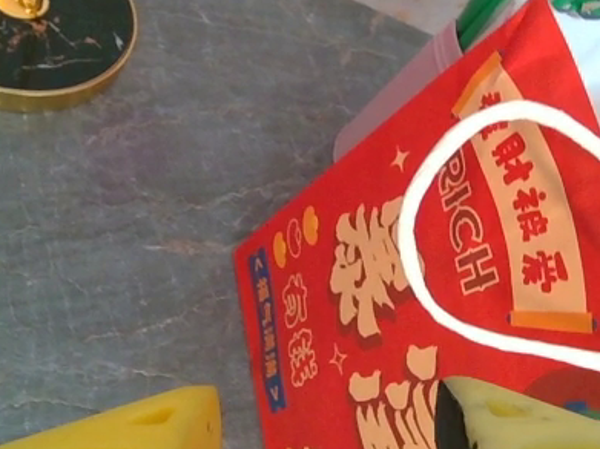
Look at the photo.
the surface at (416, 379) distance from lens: 25.3 centimeters
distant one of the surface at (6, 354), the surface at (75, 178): the surface at (75, 178)
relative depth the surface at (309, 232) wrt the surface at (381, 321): 6.2 centimeters
